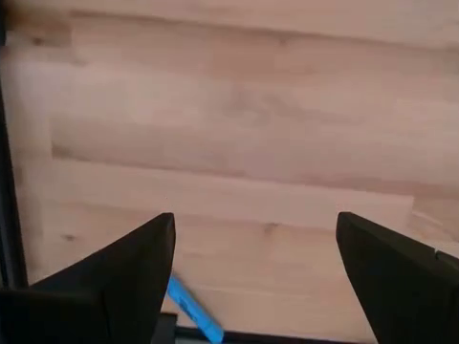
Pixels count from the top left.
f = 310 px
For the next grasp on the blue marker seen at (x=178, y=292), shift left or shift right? My answer: left.
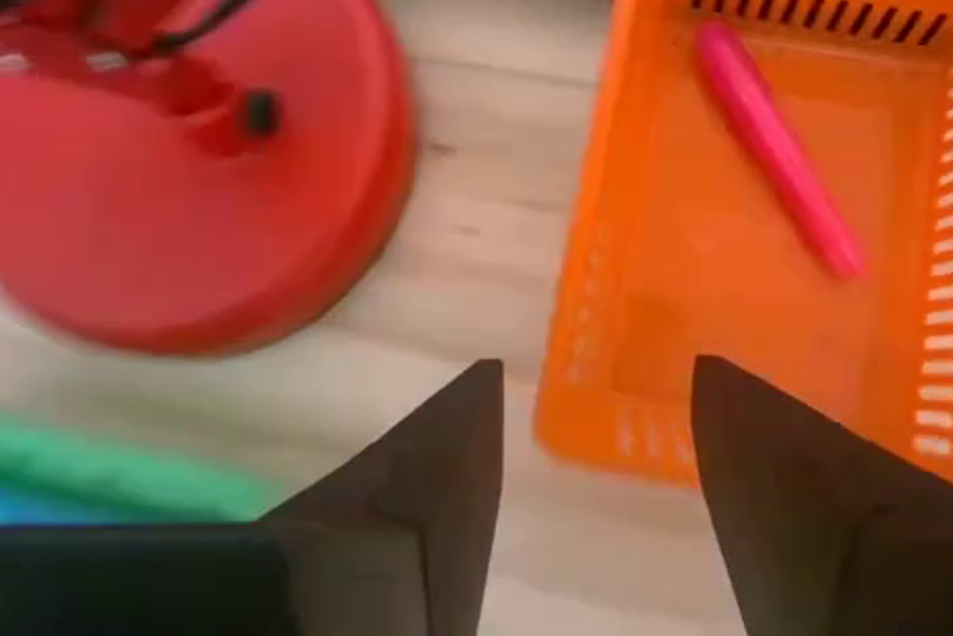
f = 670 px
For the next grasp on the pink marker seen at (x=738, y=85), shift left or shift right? My answer: right.
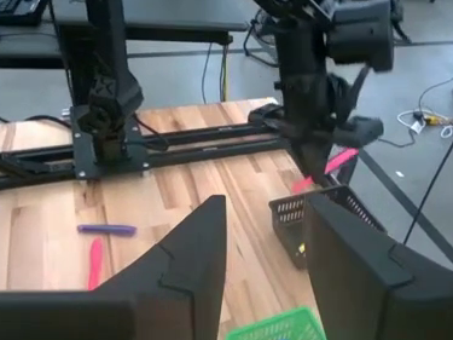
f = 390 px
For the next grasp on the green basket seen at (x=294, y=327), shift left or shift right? My answer: right.
